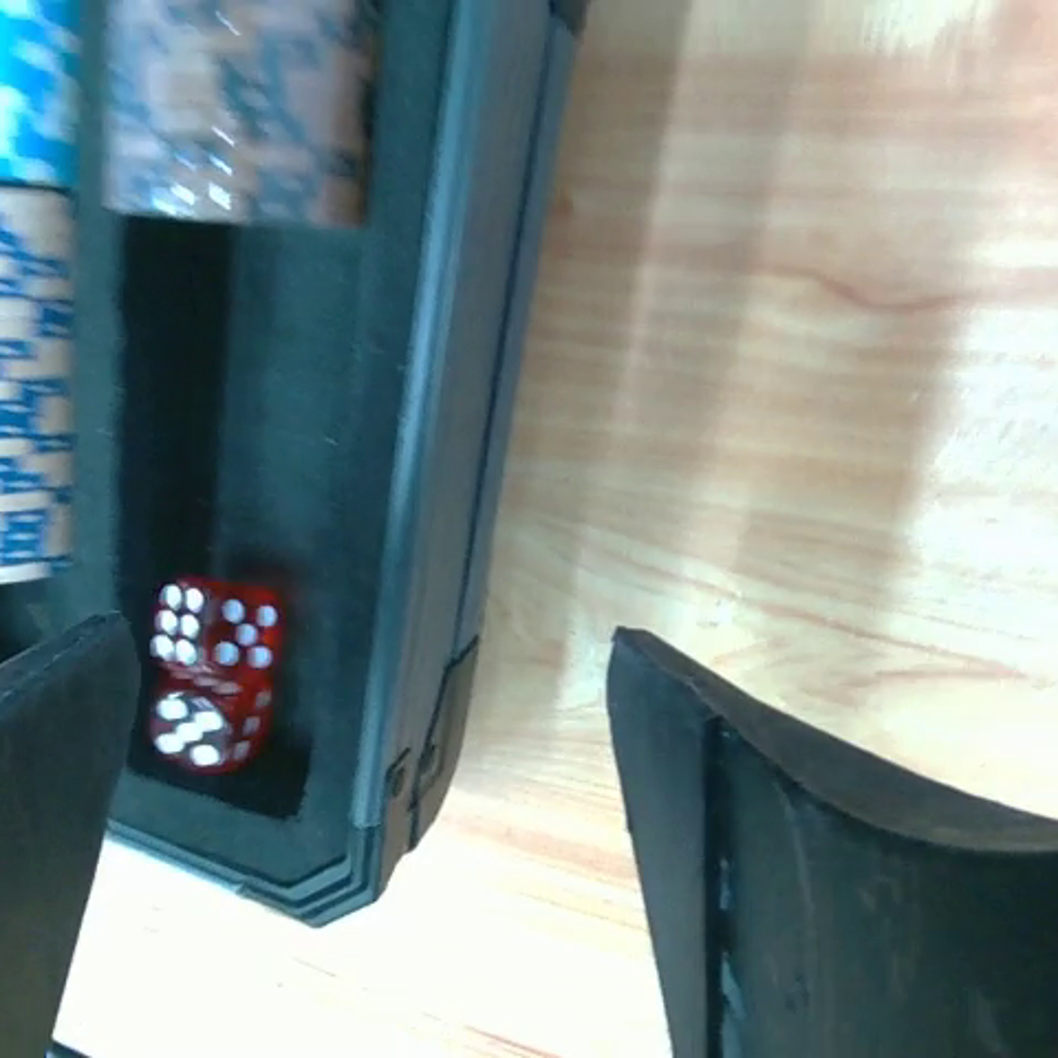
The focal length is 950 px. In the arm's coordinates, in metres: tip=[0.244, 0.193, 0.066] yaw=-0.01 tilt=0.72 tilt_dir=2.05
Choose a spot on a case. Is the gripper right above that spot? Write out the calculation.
Case: at (294, 353)
Going straight down, the gripper lands at: (373, 633)
Error right in the image ≈ -0.024 m
Error up in the image ≈ 0.042 m
Image right, in the arm's axes = (cos(yaw), sin(yaw)) = (cos(-0.01), sin(-0.01)) = (1.000, -0.010)
Image up, in the arm's axes = (-sin(yaw), cos(yaw)) = (0.010, 1.000)
Move = error right · image right + error up · image up = -0.024 · (1.000, -0.010) + 0.042 · (0.010, 1.000) = (-0.024, 0.042) m
Target = tip + move = (0.244, 0.193) + (-0.024, 0.042) = (0.220, 0.235) m
Distance to move = √((-0.024)² + 0.042²) = 0.048 m
Lined up (within 0.02 m)? 0.048 ≥ 0.02, so no
